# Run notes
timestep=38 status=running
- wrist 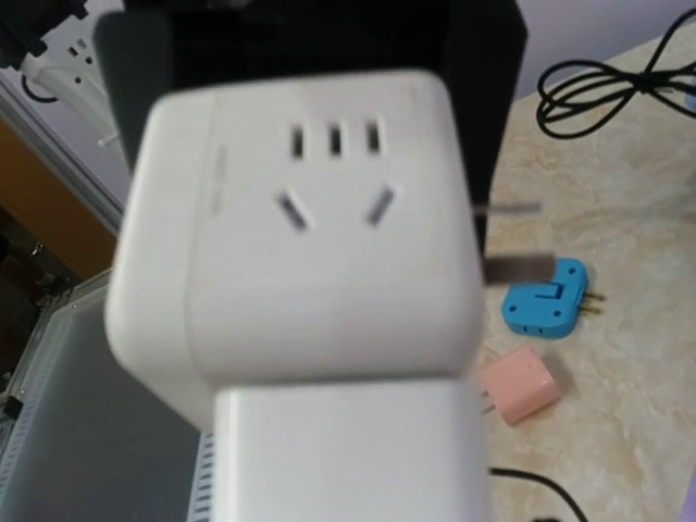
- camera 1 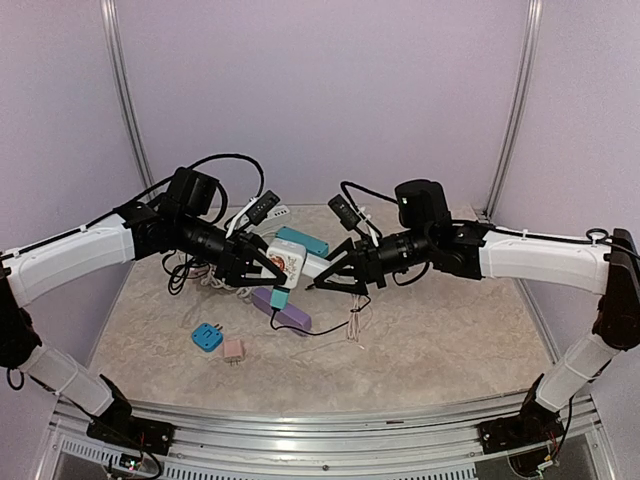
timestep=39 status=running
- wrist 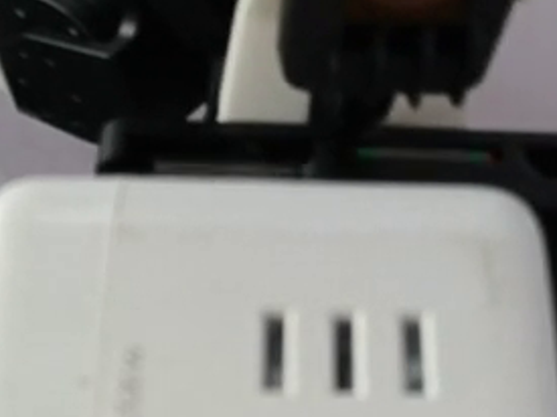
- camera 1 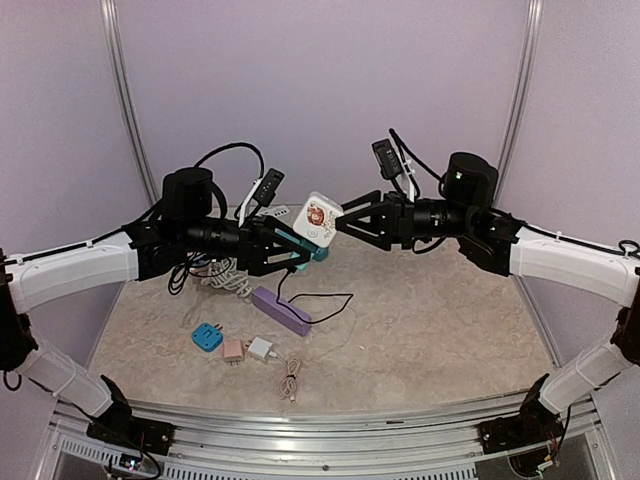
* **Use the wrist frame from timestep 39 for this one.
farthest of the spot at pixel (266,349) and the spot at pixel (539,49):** the spot at pixel (539,49)
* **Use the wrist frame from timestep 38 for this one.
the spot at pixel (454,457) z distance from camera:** 7.0cm
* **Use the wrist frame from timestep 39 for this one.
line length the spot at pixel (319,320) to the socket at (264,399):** 0.9cm
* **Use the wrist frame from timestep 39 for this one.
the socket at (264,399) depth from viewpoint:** 8.6cm
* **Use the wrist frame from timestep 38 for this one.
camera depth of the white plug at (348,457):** 7.0cm
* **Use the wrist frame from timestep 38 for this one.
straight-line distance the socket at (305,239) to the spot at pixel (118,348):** 3.3cm
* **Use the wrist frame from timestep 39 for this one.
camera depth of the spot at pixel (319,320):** 9.0cm
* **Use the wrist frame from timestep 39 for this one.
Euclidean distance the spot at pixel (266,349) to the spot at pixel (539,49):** 67.6cm
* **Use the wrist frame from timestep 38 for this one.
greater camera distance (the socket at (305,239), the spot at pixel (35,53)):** the spot at pixel (35,53)
